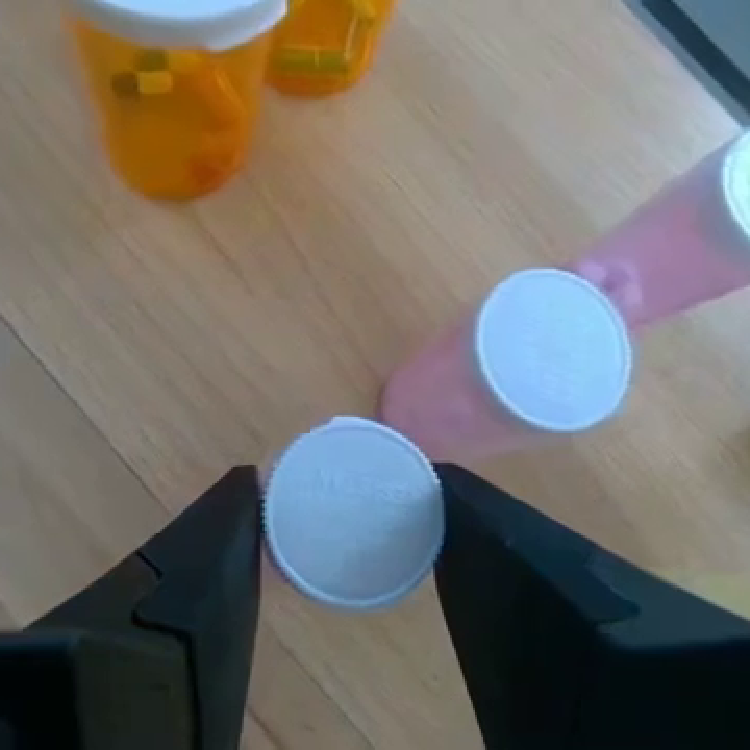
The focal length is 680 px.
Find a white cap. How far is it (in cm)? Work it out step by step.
Location: (353, 492)
Opposite edges: (353, 417), (353, 609)
Size in pixels = 609 - 417 = 192 px
Physical size ~ 2.7 cm
Distance from the camera = focal length * physical size / size in pixels = 680 * 2.7 / 192 = 9.6 cm
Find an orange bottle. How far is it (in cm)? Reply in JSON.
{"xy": [167, 73], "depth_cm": 12.9}
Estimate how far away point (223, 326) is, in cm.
15.9
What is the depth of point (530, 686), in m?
0.070
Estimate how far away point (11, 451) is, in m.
0.282
